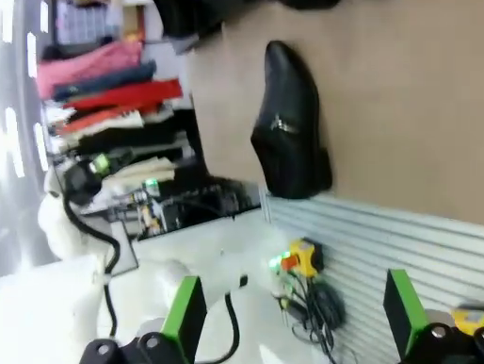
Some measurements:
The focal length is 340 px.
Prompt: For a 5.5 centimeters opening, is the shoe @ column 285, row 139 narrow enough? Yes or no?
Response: No

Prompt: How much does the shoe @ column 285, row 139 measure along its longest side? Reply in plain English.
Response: I'd guess 25.9 centimeters.

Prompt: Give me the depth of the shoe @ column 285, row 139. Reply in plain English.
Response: 50.7 centimeters.

